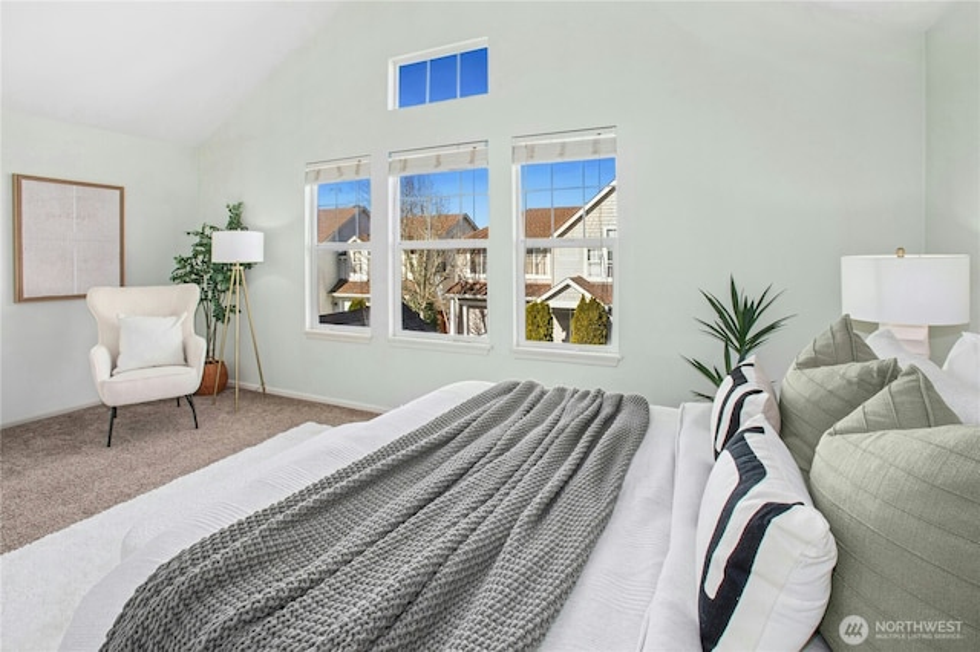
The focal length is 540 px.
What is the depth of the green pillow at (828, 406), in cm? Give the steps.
Edge pixels: (895, 362), (800, 469)
Real size ≈ 31.5 cm
Size in pixels = √((895 − 800)² + (469 − 362)²) = 143 px
Distance = focal length × real size / size in pixels = 540 × 31.5 / 143 = 119.0 cm
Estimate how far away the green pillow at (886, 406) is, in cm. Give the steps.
Edge pixels: (827, 432), (961, 421)
Real size ≈ 22.7 cm
Size in pixels = √((961 − 827)² + (432 − 421)²) = 134 px
Distance = focal length × real size / size in pixels = 540 × 22.7 / 134 = 91.5 cm
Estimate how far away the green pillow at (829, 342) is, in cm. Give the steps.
Edge pixels: (792, 367), (876, 356)
Real size ≈ 22.2 cm
Size in pixels = √((876 − 792)² + (367 − 356)²) = 85 px
Distance = focal length × real size / size in pixels = 540 × 22.2 / 85 = 141.0 cm
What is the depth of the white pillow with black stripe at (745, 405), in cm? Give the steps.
Edge pixels: (709, 428), (776, 398)
Real size ≈ 19.6 cm
Size in pixels = √((776 − 709)² + (428 − 398)²) = 73 px
Distance = focal length × real size / size in pixels = 540 × 19.6 / 73 = 145.0 cm
